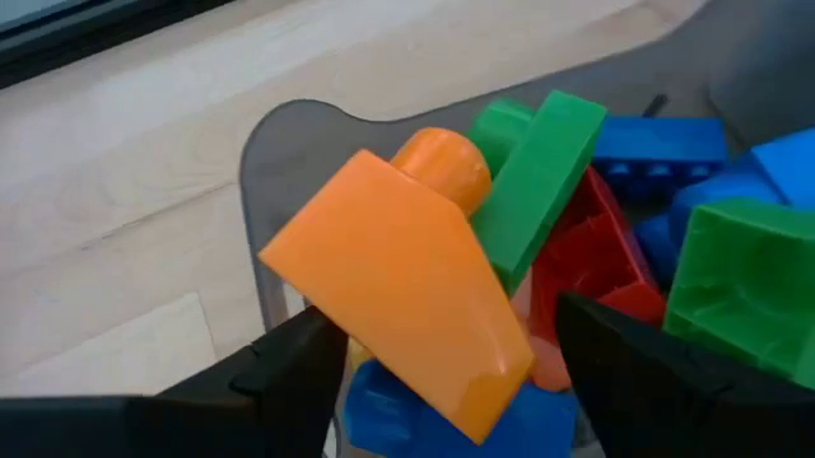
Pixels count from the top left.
Input: Which lateral direction should the end effector move to get clear of the blue brick at (x=657, y=153)?
Output: Left
Input: Judging by the picture, is the green brick at (x=536, y=145) right of the gripper or left of it?
Output: Right
